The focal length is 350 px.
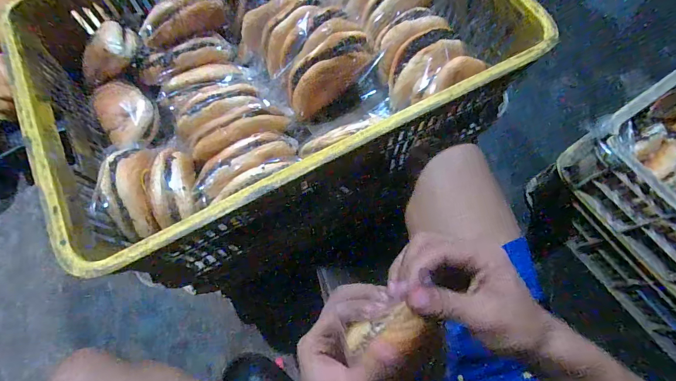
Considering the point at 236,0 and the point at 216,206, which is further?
the point at 236,0

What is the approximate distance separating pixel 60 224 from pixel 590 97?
95.5cm

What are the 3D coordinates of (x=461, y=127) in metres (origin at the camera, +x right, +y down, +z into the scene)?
(0.181, -0.092, 0.509)

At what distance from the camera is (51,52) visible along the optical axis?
0.49 metres

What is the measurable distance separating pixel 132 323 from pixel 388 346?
27.75 inches

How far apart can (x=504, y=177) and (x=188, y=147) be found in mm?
704

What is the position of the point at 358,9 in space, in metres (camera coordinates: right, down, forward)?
(0.034, -0.293, 0.562)

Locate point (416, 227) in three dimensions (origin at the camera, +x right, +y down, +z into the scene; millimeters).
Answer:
(101, 47, 445)

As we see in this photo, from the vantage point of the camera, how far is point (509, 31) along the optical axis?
476 mm

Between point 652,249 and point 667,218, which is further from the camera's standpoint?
point 652,249

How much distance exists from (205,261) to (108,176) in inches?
6.38

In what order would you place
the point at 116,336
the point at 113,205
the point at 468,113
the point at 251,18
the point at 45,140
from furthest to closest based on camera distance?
the point at 116,336 → the point at 251,18 → the point at 468,113 → the point at 113,205 → the point at 45,140

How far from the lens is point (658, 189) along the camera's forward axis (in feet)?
1.64

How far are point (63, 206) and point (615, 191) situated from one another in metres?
0.77

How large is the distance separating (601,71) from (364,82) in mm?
548

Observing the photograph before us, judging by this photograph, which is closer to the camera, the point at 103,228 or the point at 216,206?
the point at 216,206

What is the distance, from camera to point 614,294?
2.298 feet

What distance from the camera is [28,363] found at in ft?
2.38

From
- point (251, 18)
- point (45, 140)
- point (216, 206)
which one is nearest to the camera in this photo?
point (216, 206)

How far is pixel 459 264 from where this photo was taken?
225 mm

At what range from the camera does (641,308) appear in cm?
66.3

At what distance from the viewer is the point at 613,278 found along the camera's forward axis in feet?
2.24

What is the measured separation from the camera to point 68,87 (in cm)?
51.3
